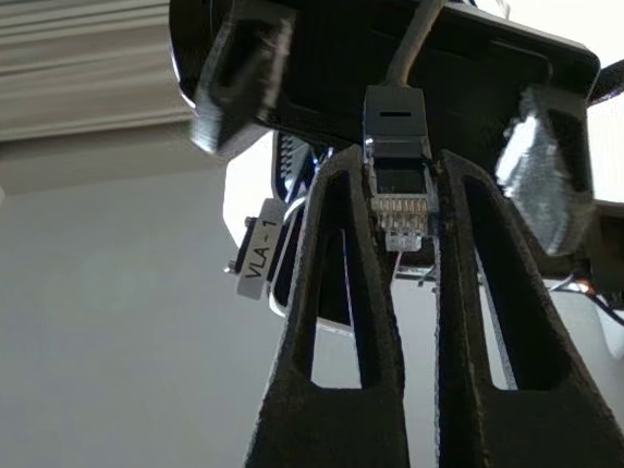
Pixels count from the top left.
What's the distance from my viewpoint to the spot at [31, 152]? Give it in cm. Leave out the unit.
325.0
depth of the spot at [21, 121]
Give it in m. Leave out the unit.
3.136
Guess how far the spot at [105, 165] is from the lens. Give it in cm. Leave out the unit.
321.0
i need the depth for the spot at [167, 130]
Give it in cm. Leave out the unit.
325.1
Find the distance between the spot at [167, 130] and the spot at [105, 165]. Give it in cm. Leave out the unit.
32.1
